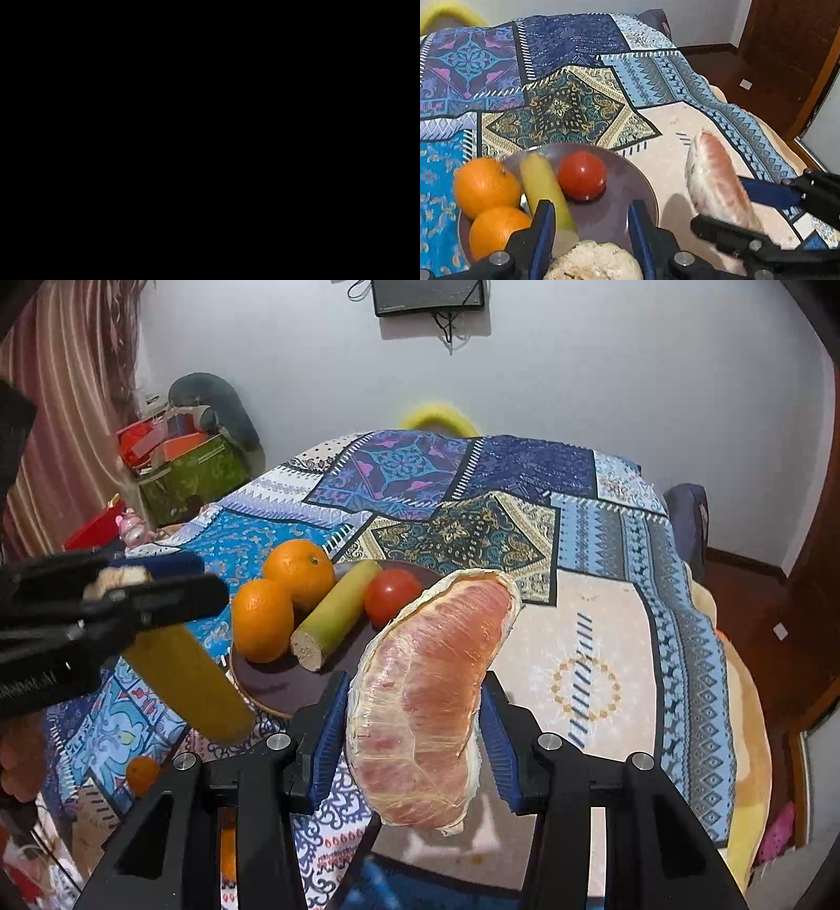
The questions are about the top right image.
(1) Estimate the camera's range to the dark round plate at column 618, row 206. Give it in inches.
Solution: The range from the camera to the dark round plate at column 618, row 206 is 10.5 in.
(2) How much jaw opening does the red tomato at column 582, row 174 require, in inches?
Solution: Measured across, the red tomato at column 582, row 174 comes to 1.9 in.
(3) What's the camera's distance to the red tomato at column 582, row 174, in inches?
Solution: From where the picture was taken, the red tomato at column 582, row 174 is about 10.0 in away.
